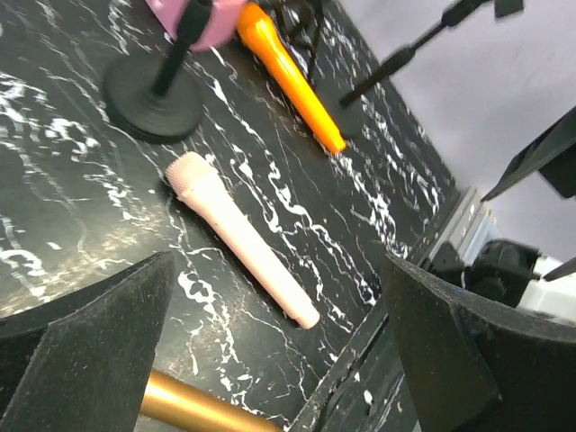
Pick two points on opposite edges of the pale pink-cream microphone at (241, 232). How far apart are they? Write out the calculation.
True size: about 23.2 cm
Edge pixels: (175, 161), (319, 314)
Size in the image = sqrt((319 - 175)^2 + (314 - 161)^2) = 210 px
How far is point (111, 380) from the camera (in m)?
0.10
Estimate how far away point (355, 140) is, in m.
0.58
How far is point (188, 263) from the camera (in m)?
0.36
